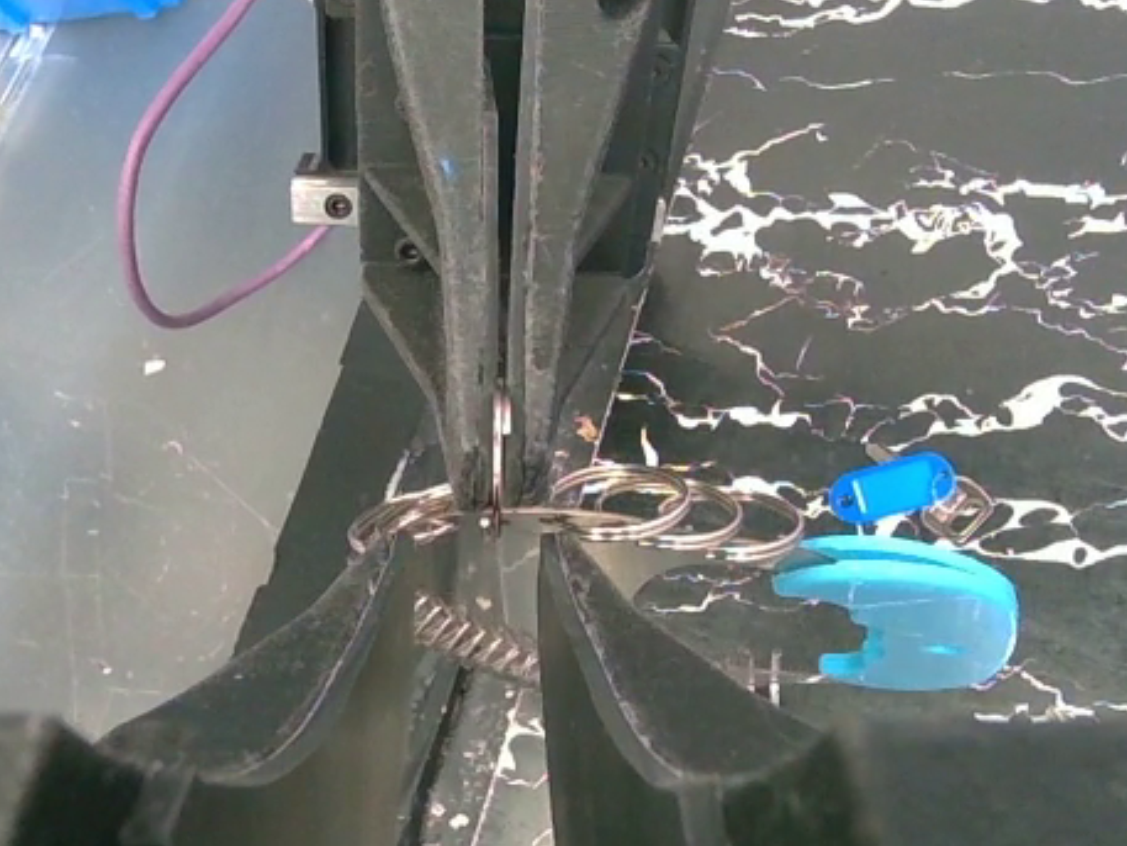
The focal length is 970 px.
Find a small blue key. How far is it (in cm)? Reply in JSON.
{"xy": [891, 492], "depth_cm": 39.5}
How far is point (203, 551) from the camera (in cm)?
51.4
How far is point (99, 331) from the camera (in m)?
0.608
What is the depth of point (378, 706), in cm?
9.8
